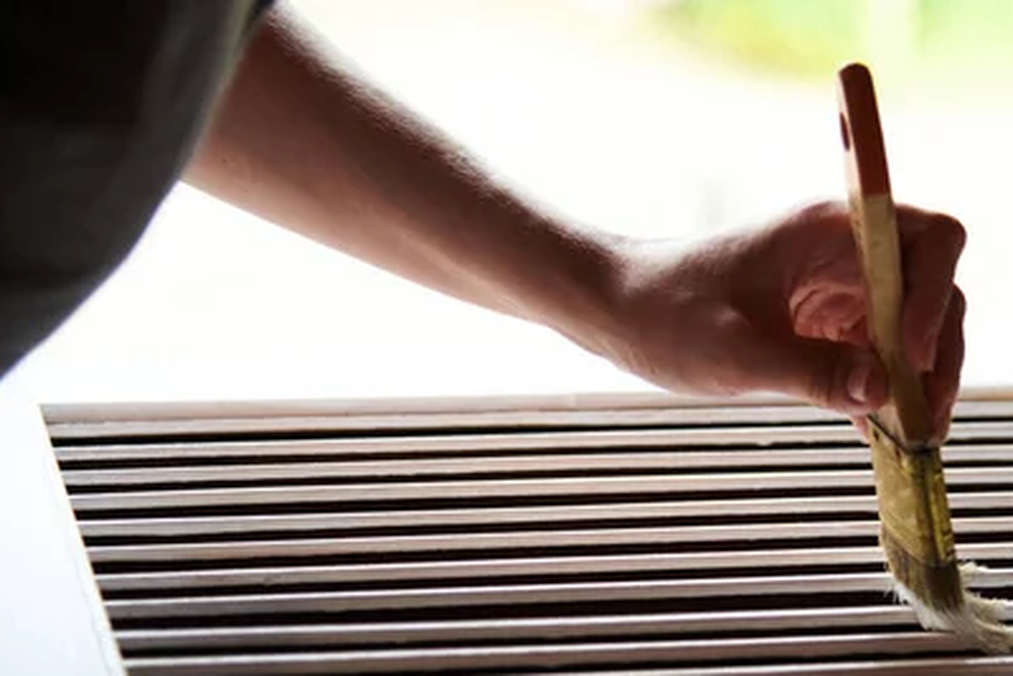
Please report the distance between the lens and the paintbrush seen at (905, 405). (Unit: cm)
The depth is 113.3 cm.
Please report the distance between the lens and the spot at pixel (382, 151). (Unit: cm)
The depth is 126.7 cm.
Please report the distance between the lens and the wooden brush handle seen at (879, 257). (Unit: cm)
The depth is 111.1 cm.
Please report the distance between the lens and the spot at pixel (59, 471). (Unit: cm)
The depth is 122.7 cm.
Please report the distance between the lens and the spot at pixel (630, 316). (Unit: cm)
The depth is 125.1 cm.
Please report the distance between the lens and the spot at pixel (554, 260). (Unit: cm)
The depth is 126.3 cm.
